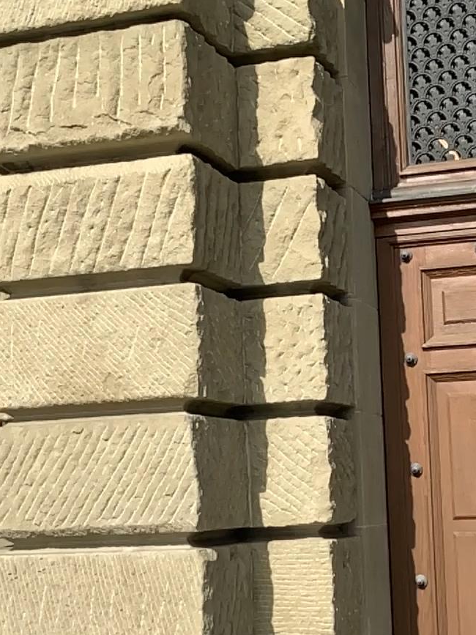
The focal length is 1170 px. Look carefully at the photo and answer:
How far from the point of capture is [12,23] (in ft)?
15.8

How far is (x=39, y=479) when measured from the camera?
4542mm

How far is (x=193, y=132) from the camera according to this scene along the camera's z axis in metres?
4.83

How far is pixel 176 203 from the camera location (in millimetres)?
4697

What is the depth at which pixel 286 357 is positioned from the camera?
4786 millimetres

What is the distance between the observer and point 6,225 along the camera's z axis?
4688 mm

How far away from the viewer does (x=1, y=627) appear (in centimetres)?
454

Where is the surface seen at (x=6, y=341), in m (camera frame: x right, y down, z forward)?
(-0.90, 0.10, 4.65)

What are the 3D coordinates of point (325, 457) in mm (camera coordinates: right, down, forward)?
(362, 579, 4824)

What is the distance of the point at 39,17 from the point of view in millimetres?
4811

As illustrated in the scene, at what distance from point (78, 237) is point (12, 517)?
1.11 m

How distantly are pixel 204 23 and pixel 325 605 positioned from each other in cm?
245

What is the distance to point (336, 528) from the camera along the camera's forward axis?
16.0 feet

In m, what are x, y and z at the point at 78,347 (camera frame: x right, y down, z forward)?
(-0.62, 0.12, 4.60)
